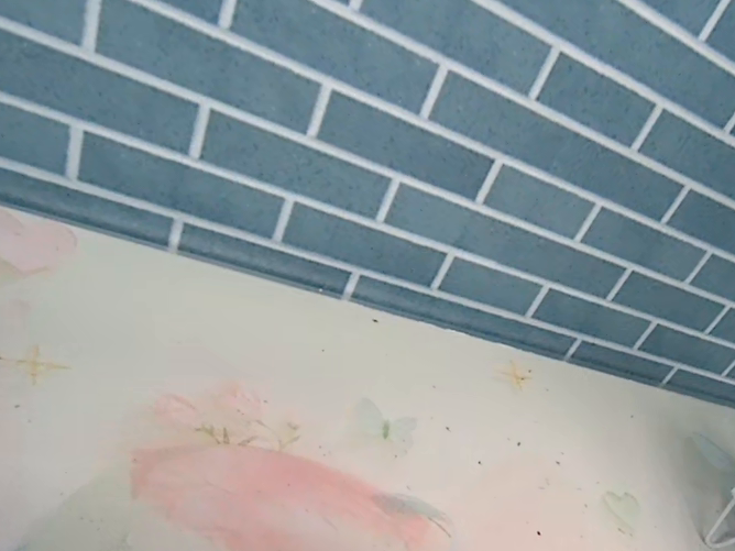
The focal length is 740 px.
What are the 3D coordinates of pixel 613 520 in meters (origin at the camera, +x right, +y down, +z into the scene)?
(0.181, 0.169, 0.513)

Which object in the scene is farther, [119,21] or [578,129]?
[578,129]

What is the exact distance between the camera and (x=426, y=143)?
555 millimetres

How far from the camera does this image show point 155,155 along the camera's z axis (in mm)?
551

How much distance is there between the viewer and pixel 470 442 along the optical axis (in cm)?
52.1

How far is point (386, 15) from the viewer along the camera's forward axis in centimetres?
50.6

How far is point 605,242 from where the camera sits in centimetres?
61.3

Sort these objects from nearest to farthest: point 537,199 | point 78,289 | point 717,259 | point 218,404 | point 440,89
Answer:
1. point 218,404
2. point 78,289
3. point 440,89
4. point 537,199
5. point 717,259

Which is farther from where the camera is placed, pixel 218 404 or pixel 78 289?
pixel 78 289

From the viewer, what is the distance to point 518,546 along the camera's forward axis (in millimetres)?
464

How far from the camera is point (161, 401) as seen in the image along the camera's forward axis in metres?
0.458

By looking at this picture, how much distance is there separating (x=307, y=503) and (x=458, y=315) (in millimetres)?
256

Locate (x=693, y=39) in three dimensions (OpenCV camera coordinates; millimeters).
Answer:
(226, -152, 520)

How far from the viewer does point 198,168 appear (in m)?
0.558

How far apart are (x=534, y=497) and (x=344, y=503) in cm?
14.3

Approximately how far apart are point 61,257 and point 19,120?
7.8 centimetres

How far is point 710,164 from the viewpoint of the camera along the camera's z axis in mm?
576

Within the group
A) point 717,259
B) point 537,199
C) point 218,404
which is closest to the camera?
point 218,404

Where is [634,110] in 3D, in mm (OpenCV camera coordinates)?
(195, -111, 547)

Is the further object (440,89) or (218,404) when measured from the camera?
(440,89)

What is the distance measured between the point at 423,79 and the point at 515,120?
69 millimetres

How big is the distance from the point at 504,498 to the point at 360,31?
0.290 m

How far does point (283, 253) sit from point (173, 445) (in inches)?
7.75
